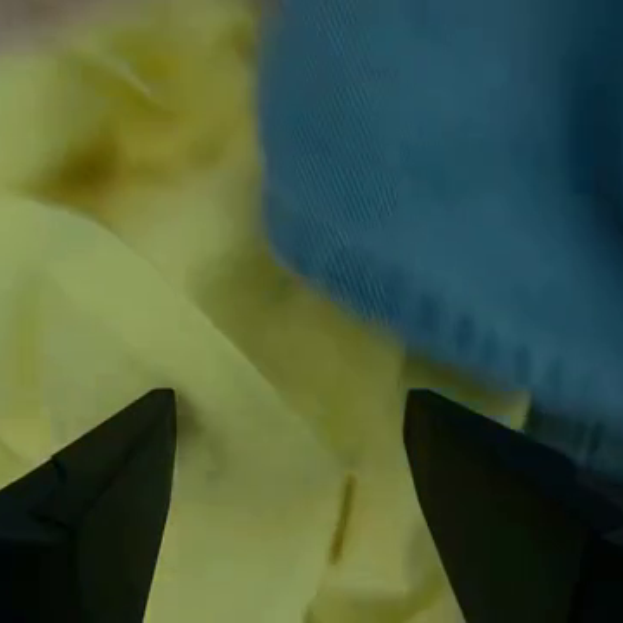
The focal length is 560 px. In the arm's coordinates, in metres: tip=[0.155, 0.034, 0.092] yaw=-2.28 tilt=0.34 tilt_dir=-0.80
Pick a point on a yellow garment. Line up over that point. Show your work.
Yellow garment: pixel (73, 284)
Where the gripper would land: (282, 393)
Offset right in the image ~ -0.051 m
Offset up in the image ~ 0.025 m
Image right, in the arm's axes = (cos(yaw), sin(yaw)) = (cos(-2.28), sin(-2.28)) = (-0.651, -0.759)
Image up, in the arm's axes = (-sin(yaw), cos(yaw)) = (0.759, -0.651)
Move = offset right * image right + offset up * image up = -0.051 * (-0.651, -0.759) + 0.025 * (0.759, -0.651) = (0.052, 0.022) m
New position = tip + move = (0.155, 0.034) + (0.052, 0.022) = (0.207, 0.056) m
Length of the move = sqrt(0.052**2 + 0.022**2) = 0.056 m
Lined up before moving (within 0.02 m)? 0.056 >= 0.02, so no
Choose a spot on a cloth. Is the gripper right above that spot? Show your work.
Cloth: pixel (528, 158)
Where the gripper would land: (282, 393)
Offset right in the image ~ 0.049 m
Offset up in the image ~ 0.052 m
Image right, in the arm's axes = (cos(yaw), sin(yaw)) = (cos(-2.28), sin(-2.28)) = (-0.651, -0.759)
Image up, in the arm's axes = (-sin(yaw), cos(yaw)) = (0.759, -0.651)
Move = offset right * image right + offset up * image up = 0.049 * (-0.651, -0.759) + 0.052 * (0.759, -0.651) = (0.008, -0.071) m
New position = tip + move = (0.155, 0.034) + (0.008, -0.071) = (0.163, -0.037) m
Length of the move = sqrt(0.008**2 + (-0.071)**2) = 0.071 m
Lined up (within 0.02 m)? 0.071 >= 0.02, so no
